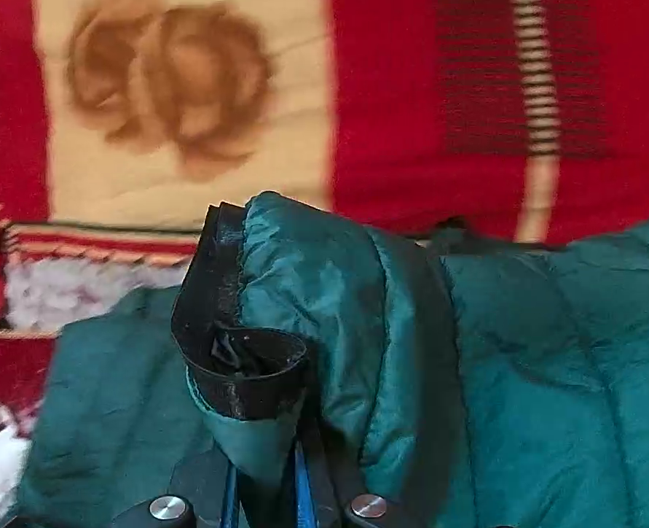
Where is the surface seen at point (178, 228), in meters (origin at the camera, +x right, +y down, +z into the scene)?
(-0.114, -0.029, 0.340)

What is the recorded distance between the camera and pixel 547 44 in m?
0.245

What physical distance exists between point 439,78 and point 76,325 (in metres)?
0.328

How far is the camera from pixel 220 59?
0.984 ft

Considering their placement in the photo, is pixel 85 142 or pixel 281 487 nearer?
pixel 281 487

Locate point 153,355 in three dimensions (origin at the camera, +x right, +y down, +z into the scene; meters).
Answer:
(-0.121, 0.064, 0.297)

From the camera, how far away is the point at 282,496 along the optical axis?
0.303 ft

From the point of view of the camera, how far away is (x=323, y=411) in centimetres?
10.1

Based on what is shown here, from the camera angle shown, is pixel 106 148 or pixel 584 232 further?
pixel 106 148

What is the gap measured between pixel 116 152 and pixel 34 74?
0.130 metres

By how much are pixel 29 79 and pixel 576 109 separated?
0.456 meters

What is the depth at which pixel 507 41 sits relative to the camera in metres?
0.253

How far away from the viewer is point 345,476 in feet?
0.277

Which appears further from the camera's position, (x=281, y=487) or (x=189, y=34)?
(x=189, y=34)

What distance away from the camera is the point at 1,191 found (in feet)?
1.232

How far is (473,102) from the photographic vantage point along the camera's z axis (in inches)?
10.48

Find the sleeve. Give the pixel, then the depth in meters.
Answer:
(310, 299), 0.114 meters

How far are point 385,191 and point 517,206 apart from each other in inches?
3.47

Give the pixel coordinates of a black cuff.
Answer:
(237,343)
